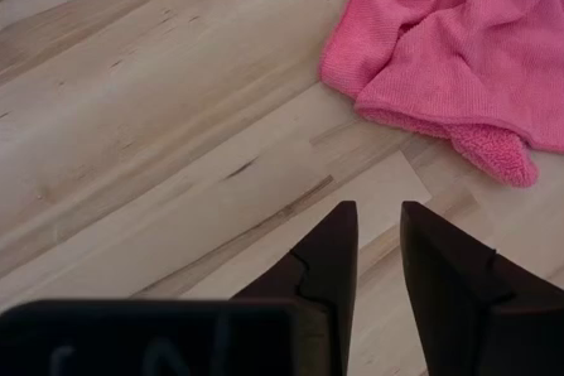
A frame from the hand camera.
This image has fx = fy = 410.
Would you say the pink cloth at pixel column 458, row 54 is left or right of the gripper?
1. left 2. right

2. right

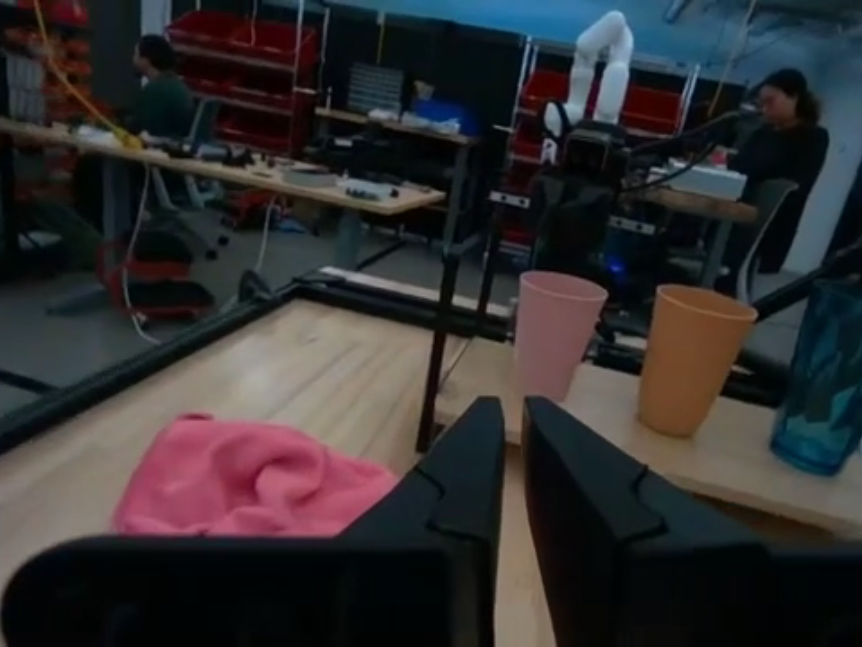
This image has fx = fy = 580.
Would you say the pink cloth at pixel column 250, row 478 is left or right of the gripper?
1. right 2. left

2. left

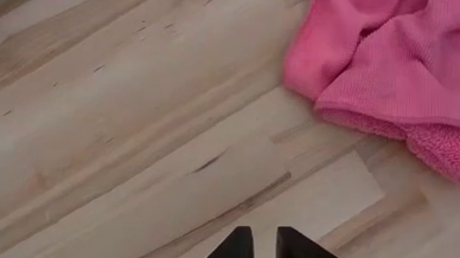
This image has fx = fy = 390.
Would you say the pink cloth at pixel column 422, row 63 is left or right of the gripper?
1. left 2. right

2. right

